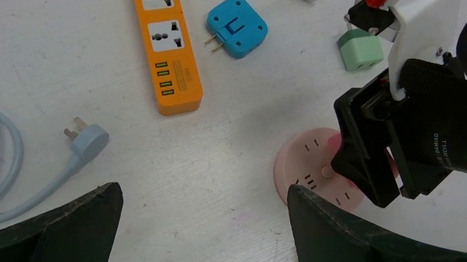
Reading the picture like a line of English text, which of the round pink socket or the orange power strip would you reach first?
the orange power strip
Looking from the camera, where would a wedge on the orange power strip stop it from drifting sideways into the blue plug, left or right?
right
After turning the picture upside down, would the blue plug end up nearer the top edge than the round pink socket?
no
